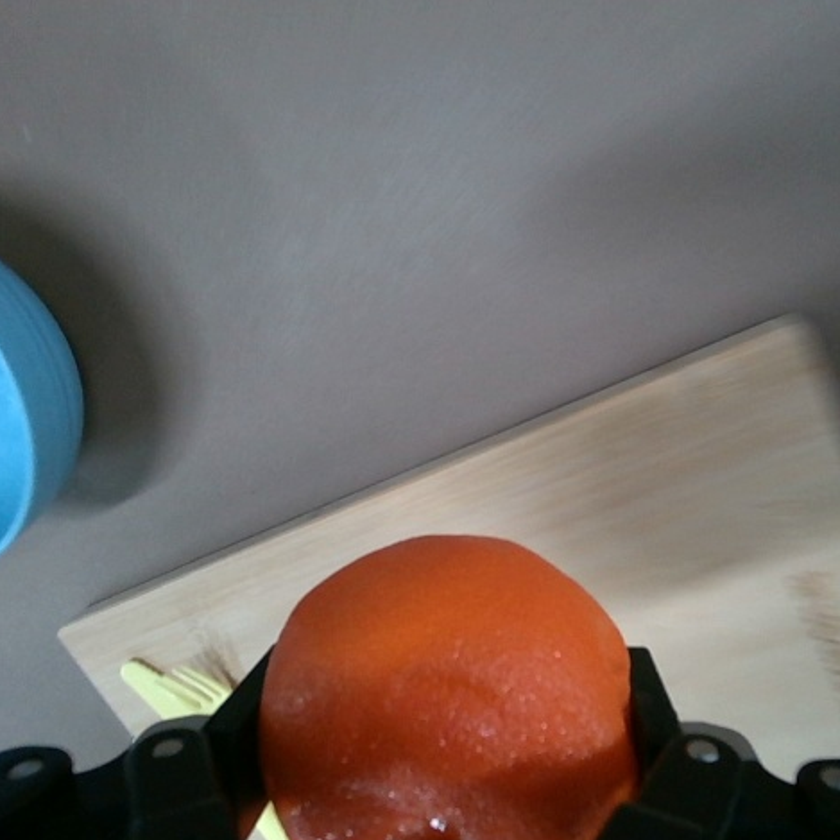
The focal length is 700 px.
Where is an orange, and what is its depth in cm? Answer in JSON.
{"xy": [445, 713], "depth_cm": 11.3}
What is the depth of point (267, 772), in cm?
11.9
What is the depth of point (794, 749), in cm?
26.4
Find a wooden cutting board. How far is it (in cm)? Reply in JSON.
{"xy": [699, 491], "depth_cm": 23.6}
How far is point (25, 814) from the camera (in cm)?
9.4
